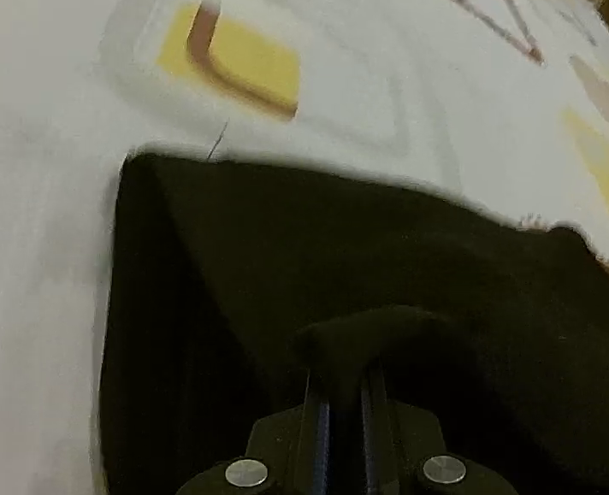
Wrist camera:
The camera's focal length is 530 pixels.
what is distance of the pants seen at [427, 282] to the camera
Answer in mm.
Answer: 192
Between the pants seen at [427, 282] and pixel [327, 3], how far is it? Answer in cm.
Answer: 27
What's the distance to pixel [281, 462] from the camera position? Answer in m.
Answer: 0.08
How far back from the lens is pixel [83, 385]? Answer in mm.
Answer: 152
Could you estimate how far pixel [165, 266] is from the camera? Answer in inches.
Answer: 7
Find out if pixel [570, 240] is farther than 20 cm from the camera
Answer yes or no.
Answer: Yes.
